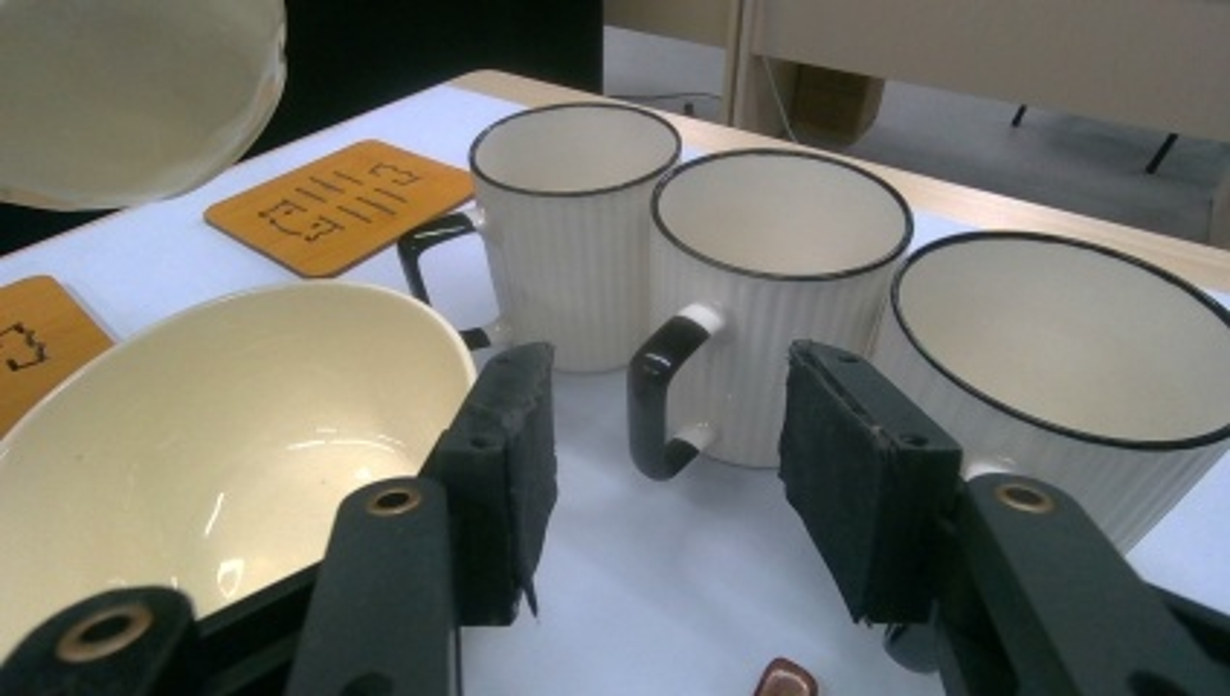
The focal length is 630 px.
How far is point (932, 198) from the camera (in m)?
0.444
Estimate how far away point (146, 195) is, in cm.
16.8
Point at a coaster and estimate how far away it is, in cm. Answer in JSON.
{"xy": [326, 213], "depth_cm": 41.1}
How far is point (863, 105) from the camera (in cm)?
193.6
